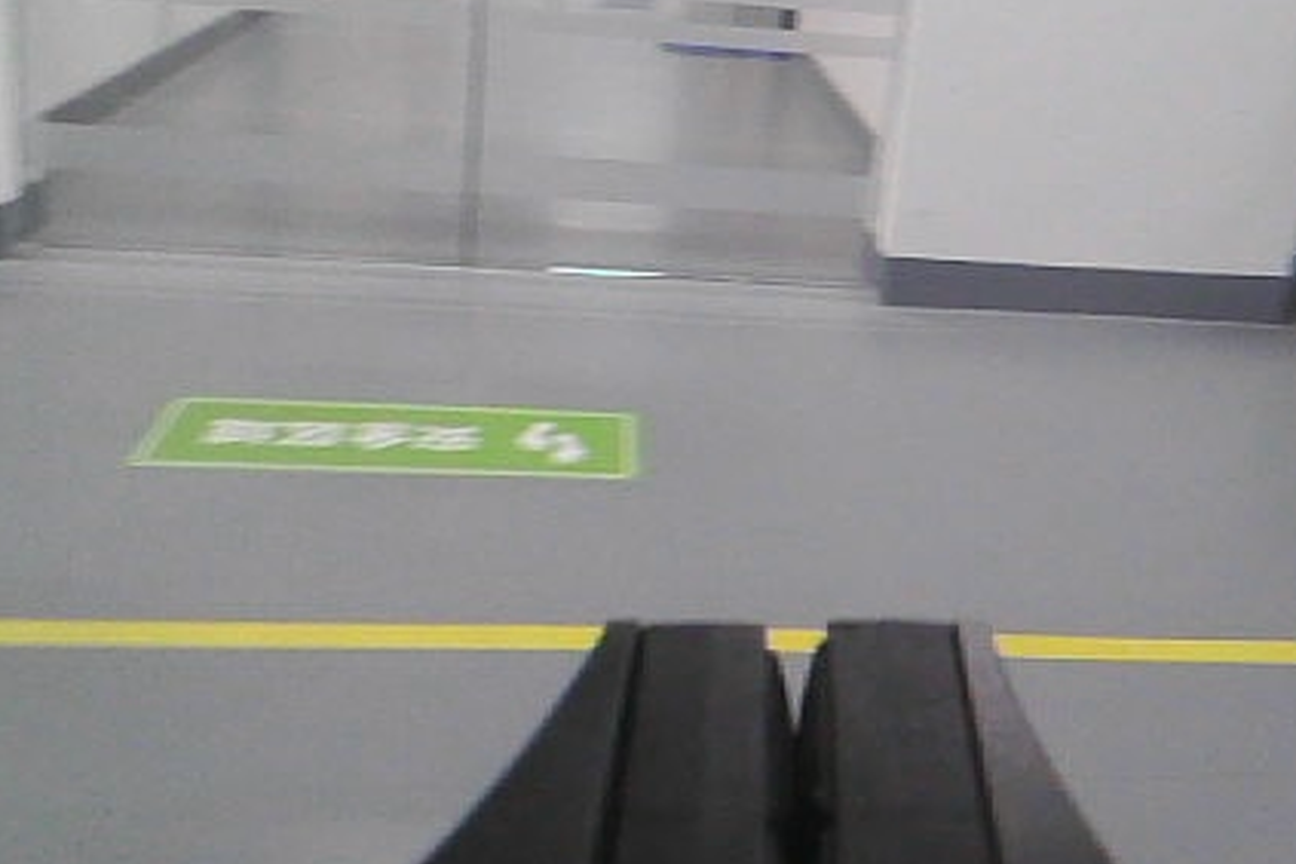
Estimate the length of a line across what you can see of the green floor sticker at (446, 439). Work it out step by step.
Physical size ≈ 76.4 cm
Endpoints: (152, 430), (636, 446)
Size in pixels = √((636 − 152)² + (446 − 430)²) = 484 px
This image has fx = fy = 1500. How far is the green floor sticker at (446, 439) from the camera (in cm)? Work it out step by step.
Distance from the camera = focal length × physical size ÷ size in pixels = 1500 × 76.4 ÷ 484 = 236.8 cm
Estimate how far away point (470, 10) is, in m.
3.136
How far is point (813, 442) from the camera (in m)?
2.581
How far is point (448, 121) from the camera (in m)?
3.194
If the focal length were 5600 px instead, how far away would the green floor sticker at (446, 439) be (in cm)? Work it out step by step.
Distance from the camera = focal length × physical size ÷ size in pixels = 5600 × 76.4 ÷ 484 = 884.0 cm
